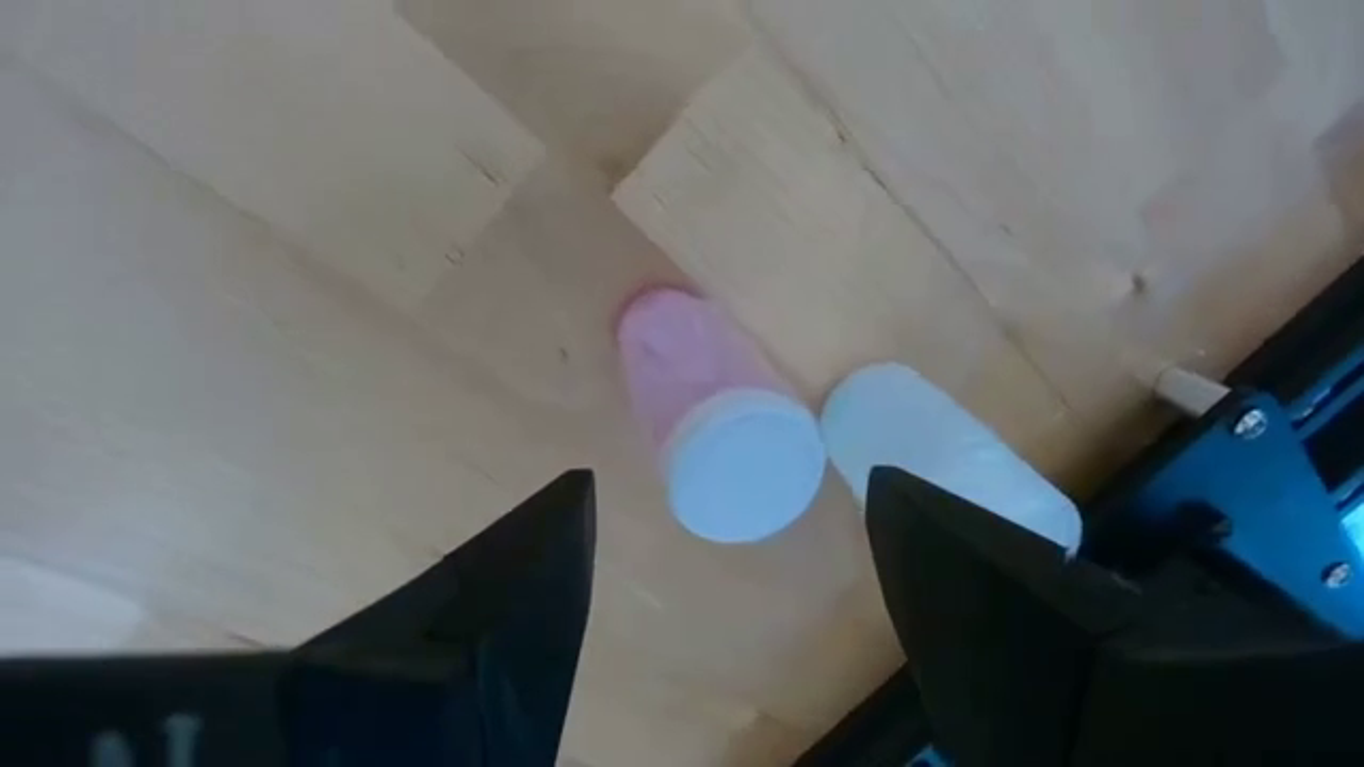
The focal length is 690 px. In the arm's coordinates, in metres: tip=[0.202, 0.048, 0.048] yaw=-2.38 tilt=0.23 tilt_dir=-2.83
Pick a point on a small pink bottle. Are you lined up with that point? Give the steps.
Small pink bottle: pixel (732, 427)
Going straight down, the gripper lands at: (739, 477)
Offset right in the picture: about -0.002 m
Offset up in the picture: about 0.008 m
Picture right, in the arm's axes = (cos(yaw), sin(yaw)) = (cos(-2.38), sin(-2.38)) = (-0.724, -0.690)
Picture up, in the arm's axes = (-sin(yaw), cos(yaw)) = (0.690, -0.724)
Move = offset right * picture right + offset up * picture up = -0.002 * (-0.724, -0.690) + 0.008 * (0.690, -0.724) = (0.007, -0.004) m
New position = tip + move = (0.202, 0.048) + (0.007, -0.004) = (0.209, 0.044) m
Distance to move = sqrt(0.007^2 + (-0.004)^2) = 0.008 m
Lined up (within 0.02 m)? 0.008 < 0.02, so yes
